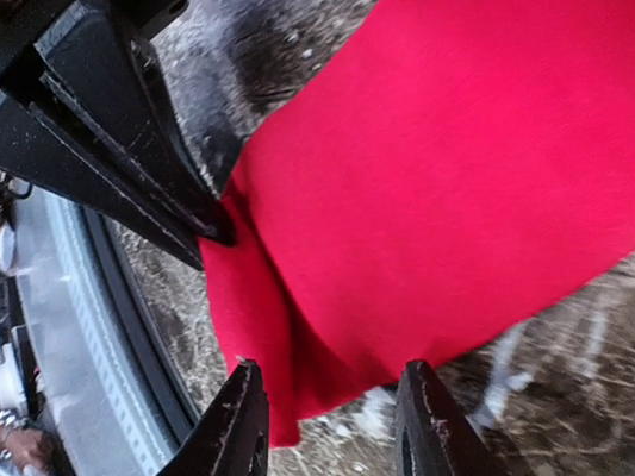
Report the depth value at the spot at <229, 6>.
around 133 millimetres

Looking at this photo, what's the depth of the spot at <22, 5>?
around 68 millimetres

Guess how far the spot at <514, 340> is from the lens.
around 78 millimetres

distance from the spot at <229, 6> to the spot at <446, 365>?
around 139 millimetres

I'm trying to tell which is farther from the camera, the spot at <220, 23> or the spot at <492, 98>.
the spot at <220, 23>

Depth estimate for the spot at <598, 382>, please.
around 66 millimetres

